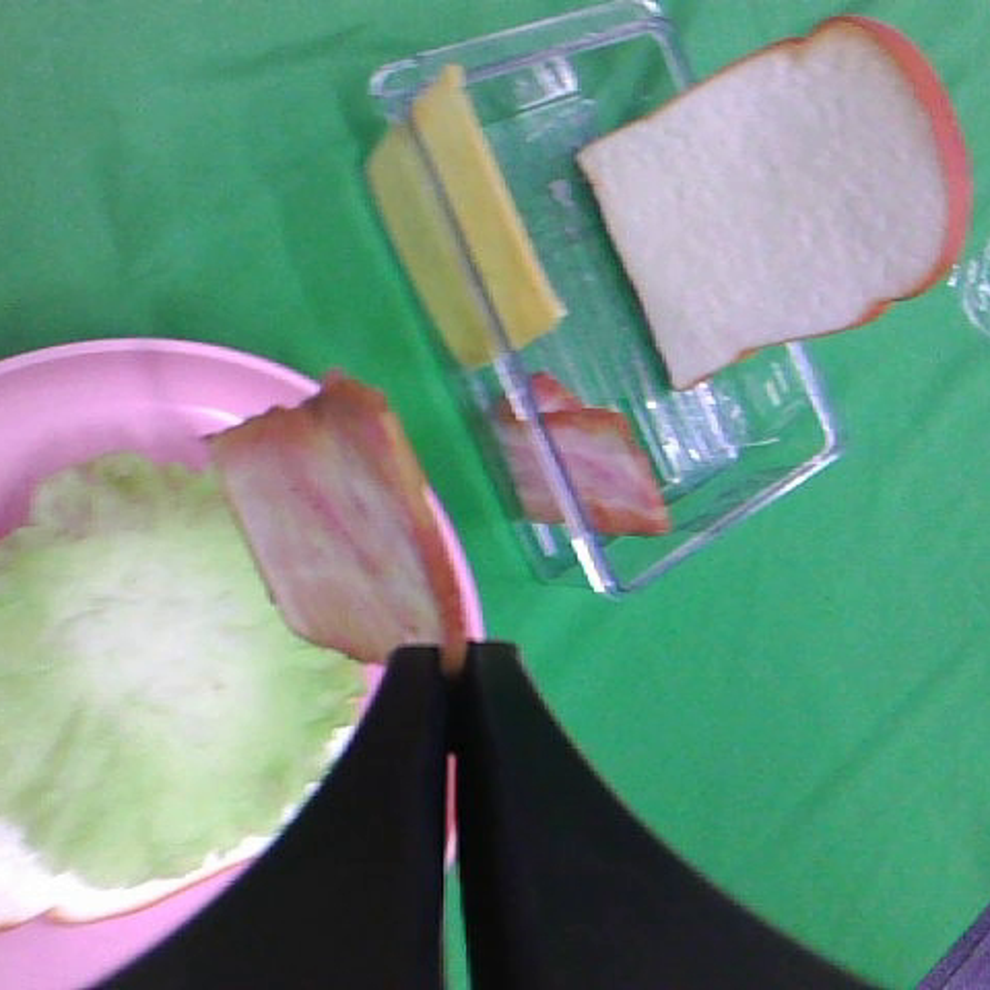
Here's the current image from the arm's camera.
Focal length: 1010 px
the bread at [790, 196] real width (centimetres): 13.6
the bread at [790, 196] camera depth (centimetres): 35.6
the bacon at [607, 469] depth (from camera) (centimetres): 31.5
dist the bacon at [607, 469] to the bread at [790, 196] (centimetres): 12.4
